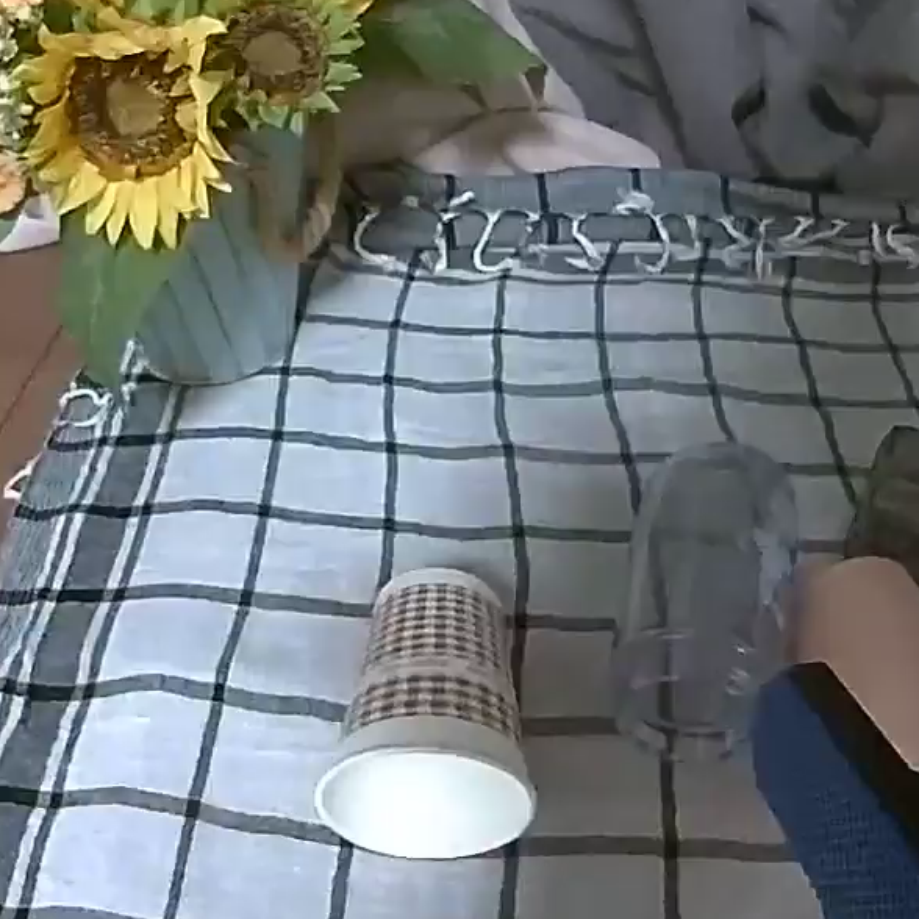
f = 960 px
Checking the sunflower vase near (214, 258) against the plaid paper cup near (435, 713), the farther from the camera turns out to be the sunflower vase.
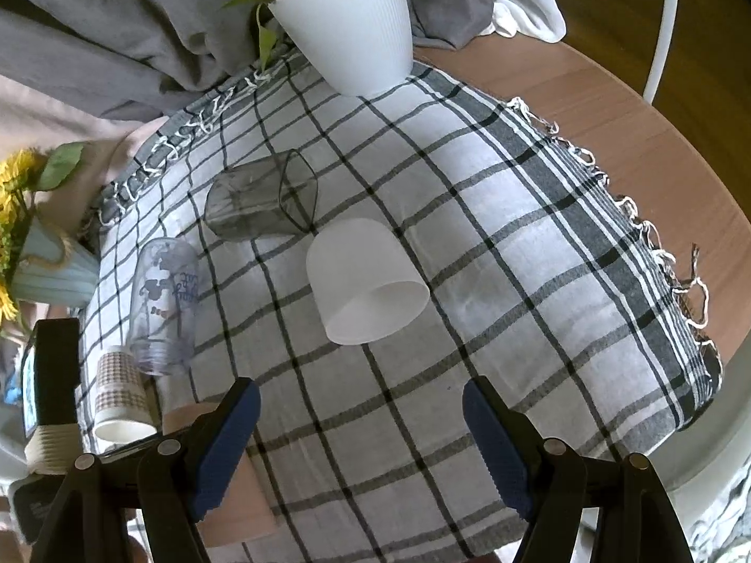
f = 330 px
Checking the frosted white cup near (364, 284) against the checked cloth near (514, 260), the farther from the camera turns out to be the checked cloth.
